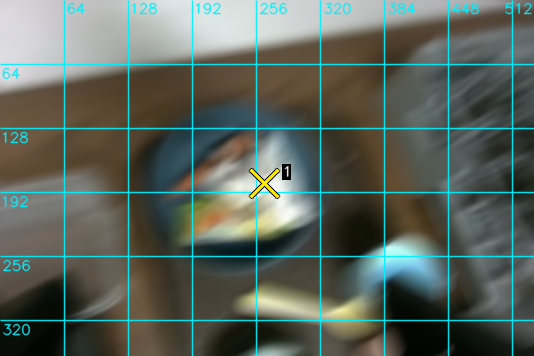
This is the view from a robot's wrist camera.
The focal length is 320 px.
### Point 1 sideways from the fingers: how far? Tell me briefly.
I'd say 44 millimeters to the right.

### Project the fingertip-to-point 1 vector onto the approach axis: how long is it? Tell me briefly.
Still 256 millimeters.

